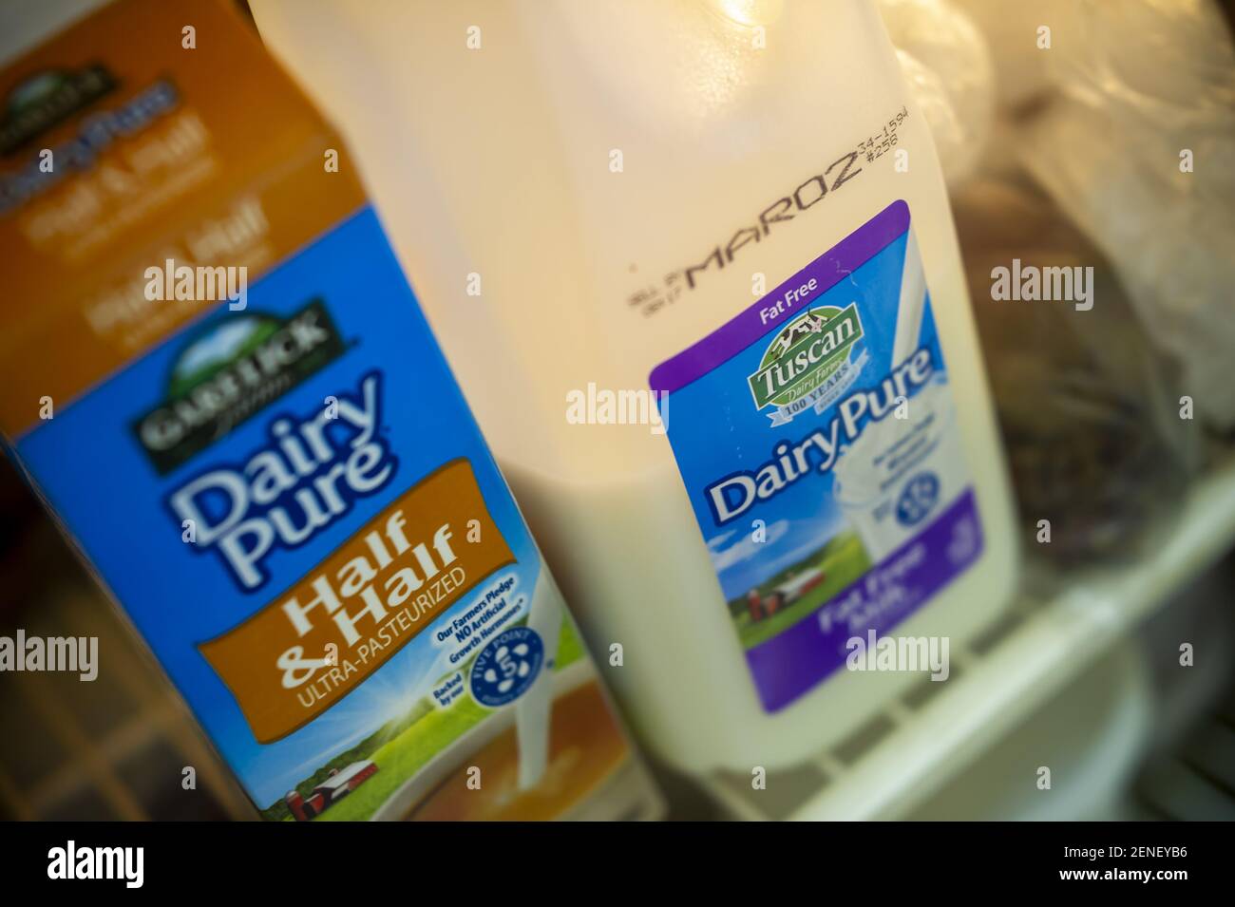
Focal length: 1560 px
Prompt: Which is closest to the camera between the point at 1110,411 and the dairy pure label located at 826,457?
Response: the dairy pure label located at 826,457

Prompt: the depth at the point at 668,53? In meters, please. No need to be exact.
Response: 0.30 meters

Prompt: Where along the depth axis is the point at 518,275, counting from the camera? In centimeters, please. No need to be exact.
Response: 31 centimeters

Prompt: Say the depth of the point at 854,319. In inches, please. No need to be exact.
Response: 13 inches

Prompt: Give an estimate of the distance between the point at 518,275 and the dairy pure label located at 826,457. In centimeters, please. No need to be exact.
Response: 9 centimeters

